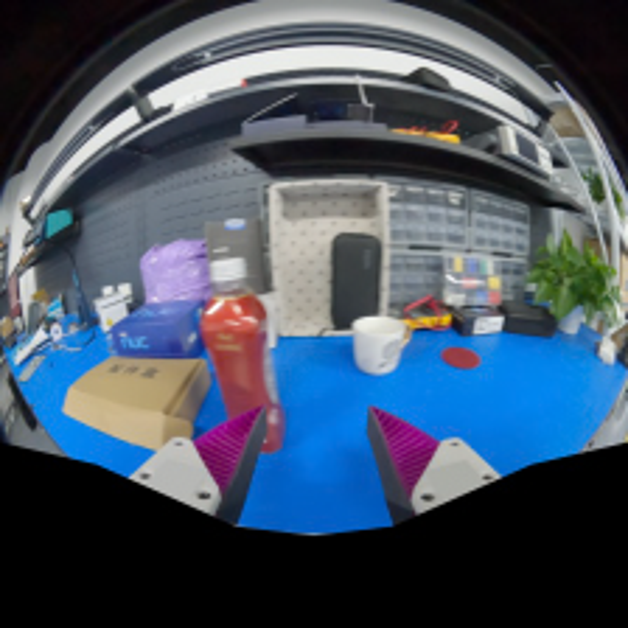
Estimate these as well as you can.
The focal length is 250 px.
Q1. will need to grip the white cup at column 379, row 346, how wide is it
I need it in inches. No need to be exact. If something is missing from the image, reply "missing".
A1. Approx. 3 inches.

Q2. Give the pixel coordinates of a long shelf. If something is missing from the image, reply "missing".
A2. column 393, row 135

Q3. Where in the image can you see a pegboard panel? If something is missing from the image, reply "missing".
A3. column 323, row 253

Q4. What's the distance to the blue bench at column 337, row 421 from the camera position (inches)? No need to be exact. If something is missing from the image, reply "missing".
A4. Approx. 13 inches.

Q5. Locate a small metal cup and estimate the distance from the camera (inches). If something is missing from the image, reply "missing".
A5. missing

